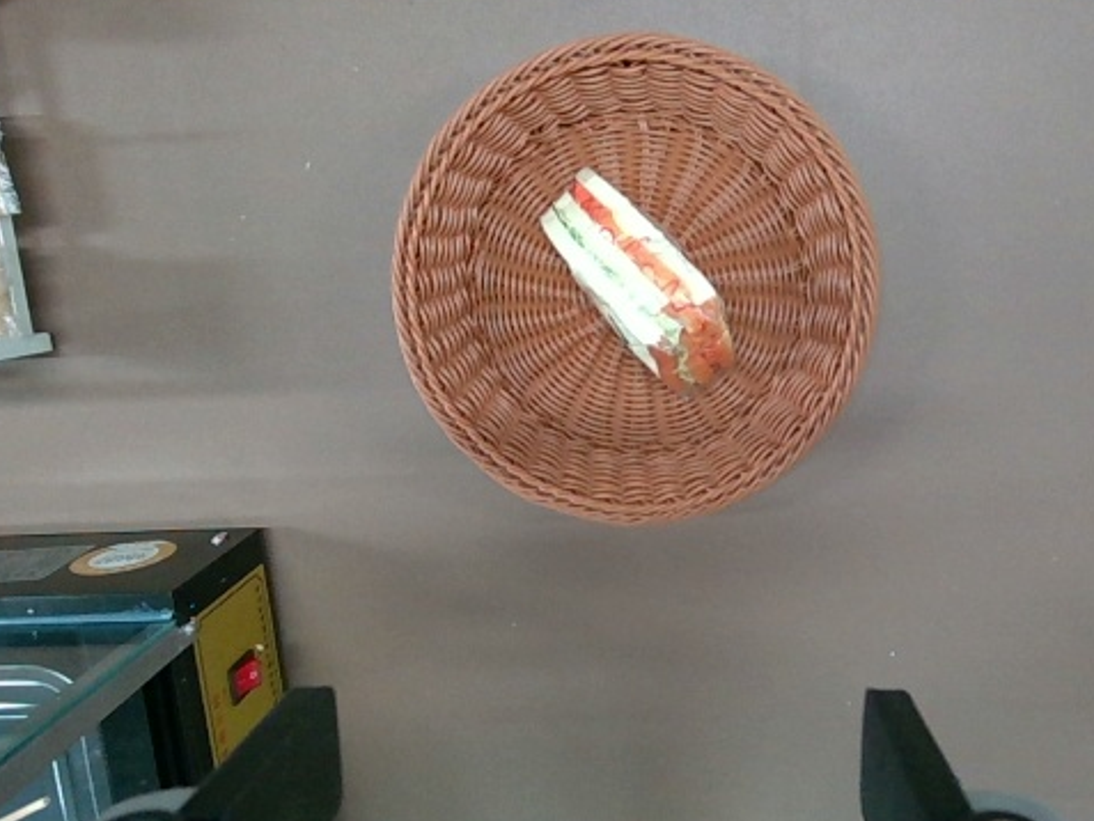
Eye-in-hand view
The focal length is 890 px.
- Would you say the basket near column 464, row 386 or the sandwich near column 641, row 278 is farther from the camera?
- When the basket near column 464, row 386 and the sandwich near column 641, row 278 are compared by camera distance, the farther is the basket.
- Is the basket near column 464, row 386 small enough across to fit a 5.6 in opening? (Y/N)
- N
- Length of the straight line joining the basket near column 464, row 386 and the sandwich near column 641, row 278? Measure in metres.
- The actual distance between the basket near column 464, row 386 and the sandwich near column 641, row 278 is close to 0.156 m.
